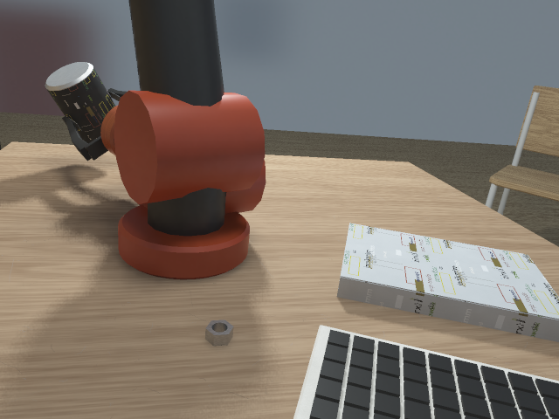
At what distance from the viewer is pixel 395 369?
31.8 centimetres

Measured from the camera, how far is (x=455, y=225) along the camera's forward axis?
65.8cm

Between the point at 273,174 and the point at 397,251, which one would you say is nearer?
the point at 397,251

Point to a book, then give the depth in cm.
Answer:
(449, 281), 44.0 cm

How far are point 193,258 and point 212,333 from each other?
0.321 ft

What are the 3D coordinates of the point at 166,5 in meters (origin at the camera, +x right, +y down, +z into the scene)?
(-0.101, -0.182, 0.399)

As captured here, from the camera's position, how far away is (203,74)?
0.416m

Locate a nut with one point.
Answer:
(219, 333)

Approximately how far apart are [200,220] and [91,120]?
34.1 cm

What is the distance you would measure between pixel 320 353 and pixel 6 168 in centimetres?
59.2

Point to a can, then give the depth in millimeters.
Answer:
(80, 97), 648 millimeters

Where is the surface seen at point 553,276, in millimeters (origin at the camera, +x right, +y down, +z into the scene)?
(326, 79, 531)

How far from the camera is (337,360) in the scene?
0.321 meters

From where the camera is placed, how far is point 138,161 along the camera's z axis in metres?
0.412

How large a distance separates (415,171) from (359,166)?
12.0 centimetres

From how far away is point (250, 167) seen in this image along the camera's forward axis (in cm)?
44.5

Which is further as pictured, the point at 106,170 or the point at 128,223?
the point at 106,170

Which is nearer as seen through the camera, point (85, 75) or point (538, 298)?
point (538, 298)

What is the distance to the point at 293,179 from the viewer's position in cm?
78.9

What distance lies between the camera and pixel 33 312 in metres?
0.360
